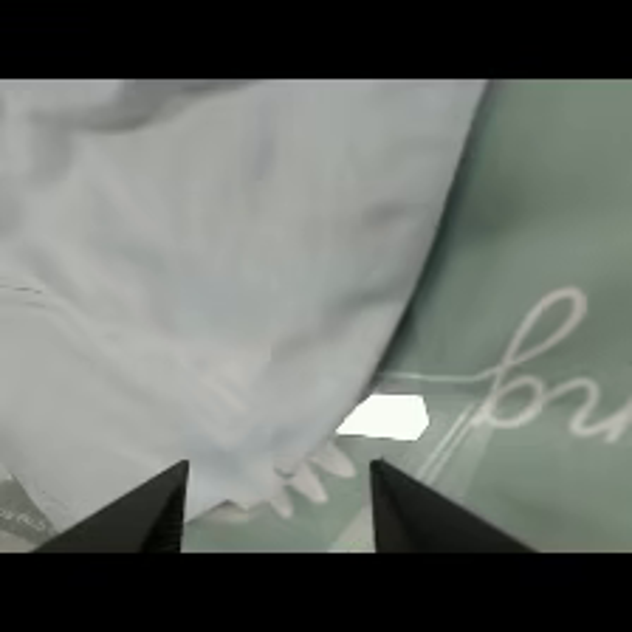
Where along the depth axis is the surface at column 404, row 396, counting from the camera?
About 0.183 m.
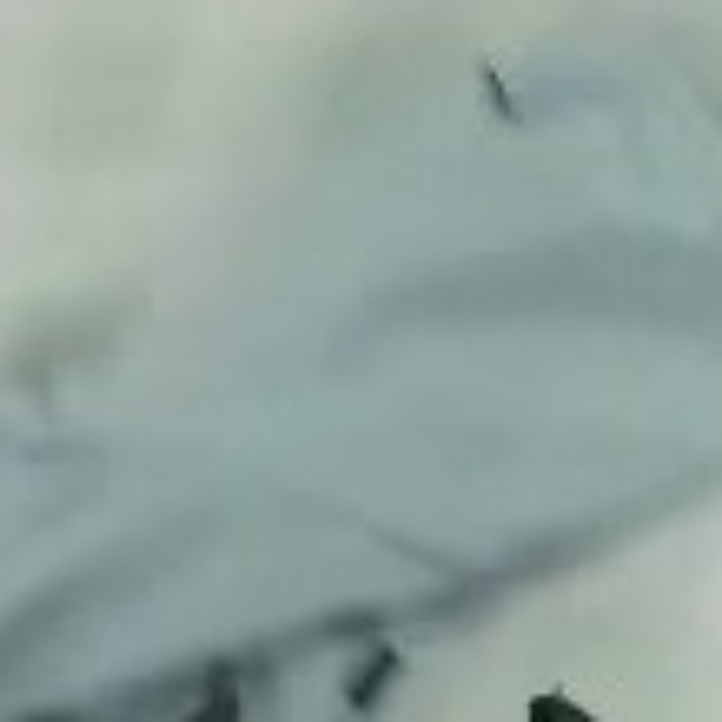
Where along the depth axis is the surface at column 460, row 433, counting from the camera?
About 0.388 m.
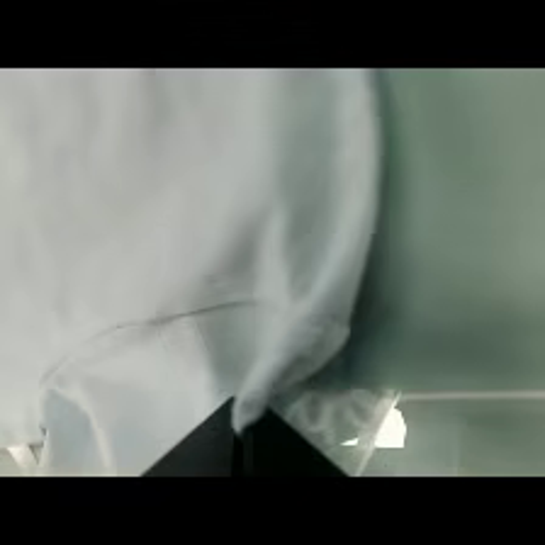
Where along the depth axis is the surface at column 495, row 225, counting from the camera?
About 0.121 m.
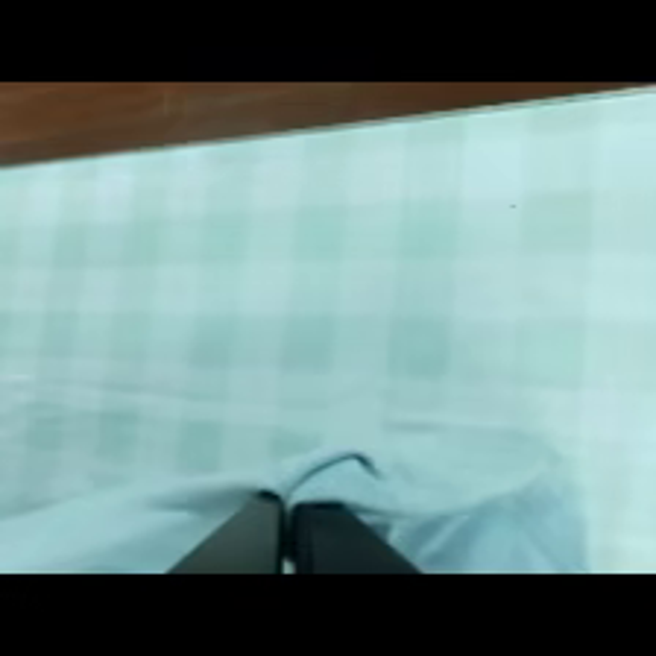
Where along the depth axis is the surface at column 511, row 449, counting from the camera?
About 0.415 m.
